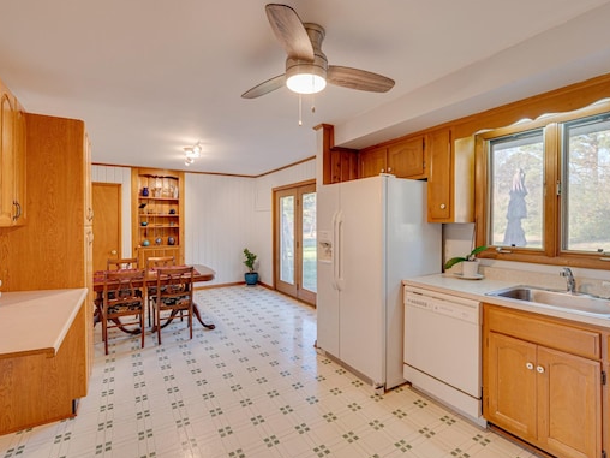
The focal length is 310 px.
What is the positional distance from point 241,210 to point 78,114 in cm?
384

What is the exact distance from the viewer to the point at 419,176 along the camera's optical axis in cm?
282

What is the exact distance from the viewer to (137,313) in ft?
11.1

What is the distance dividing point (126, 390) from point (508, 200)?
3531mm

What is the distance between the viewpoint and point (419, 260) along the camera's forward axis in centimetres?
274

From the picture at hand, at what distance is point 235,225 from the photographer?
650 centimetres

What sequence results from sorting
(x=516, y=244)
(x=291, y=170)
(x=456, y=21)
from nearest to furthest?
1. (x=456, y=21)
2. (x=516, y=244)
3. (x=291, y=170)

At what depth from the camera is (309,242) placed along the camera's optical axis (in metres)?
5.23

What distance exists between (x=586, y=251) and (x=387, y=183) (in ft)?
4.57

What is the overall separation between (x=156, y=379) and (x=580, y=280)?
3376 mm

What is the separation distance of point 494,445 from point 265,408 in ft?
4.98

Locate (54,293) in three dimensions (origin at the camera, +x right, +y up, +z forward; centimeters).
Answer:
(-169, -44, 203)

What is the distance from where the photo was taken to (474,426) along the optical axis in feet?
6.99

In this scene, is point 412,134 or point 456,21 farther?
point 412,134

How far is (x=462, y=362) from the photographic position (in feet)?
7.12

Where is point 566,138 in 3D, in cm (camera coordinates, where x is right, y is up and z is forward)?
(187, 65, 225)

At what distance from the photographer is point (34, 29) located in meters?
1.62

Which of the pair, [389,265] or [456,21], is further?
[389,265]

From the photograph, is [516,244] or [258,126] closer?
[516,244]

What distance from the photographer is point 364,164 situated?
3449 millimetres

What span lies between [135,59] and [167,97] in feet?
1.91

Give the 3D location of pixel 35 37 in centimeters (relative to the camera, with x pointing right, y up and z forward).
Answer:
(-152, 108, 169)

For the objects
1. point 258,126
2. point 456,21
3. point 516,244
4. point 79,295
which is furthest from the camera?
point 258,126
